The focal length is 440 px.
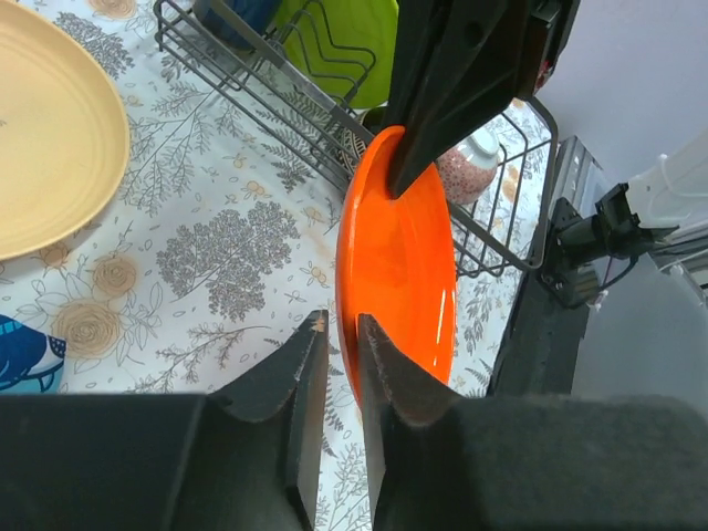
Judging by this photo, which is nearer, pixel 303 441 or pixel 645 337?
pixel 303 441

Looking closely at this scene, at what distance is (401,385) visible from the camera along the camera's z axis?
0.276ft

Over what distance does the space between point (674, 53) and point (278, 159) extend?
672 mm

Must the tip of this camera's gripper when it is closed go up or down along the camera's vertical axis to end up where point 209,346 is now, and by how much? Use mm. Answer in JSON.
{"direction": "down", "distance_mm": 40}

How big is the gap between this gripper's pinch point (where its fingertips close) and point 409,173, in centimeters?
9.5

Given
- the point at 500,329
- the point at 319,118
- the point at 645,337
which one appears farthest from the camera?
the point at 645,337

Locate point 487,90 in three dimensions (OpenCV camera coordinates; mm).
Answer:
(67, -85, 203)

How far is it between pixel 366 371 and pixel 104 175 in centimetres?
28.8

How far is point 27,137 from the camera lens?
29.6 cm

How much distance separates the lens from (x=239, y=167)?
38.9 centimetres

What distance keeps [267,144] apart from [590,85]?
63.4 cm

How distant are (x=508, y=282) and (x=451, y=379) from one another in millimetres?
176

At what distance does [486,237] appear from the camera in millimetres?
366

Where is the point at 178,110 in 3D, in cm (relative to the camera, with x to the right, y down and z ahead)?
(-14.5, -13.8, 37.4)

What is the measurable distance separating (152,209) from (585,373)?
1.889ft

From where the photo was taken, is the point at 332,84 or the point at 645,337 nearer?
the point at 332,84

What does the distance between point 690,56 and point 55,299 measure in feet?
2.918

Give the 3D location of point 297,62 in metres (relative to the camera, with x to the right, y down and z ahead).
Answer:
(-0.049, -0.210, 0.438)

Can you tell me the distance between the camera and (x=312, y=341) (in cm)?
11.2

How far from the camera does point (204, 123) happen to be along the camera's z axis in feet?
1.259

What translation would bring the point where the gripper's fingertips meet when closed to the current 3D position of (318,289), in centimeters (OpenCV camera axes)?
(-2.3, 0.0, 24.4)

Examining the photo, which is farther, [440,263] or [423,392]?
[440,263]

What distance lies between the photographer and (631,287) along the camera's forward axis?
75.2 centimetres

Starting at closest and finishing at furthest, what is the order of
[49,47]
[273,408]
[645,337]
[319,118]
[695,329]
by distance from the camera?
[273,408] → [49,47] → [319,118] → [645,337] → [695,329]

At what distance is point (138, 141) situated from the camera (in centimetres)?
34.5

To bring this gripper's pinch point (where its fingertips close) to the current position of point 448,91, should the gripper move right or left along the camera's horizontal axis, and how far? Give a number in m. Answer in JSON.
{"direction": "right", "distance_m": 0.045}

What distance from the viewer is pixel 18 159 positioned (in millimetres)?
289
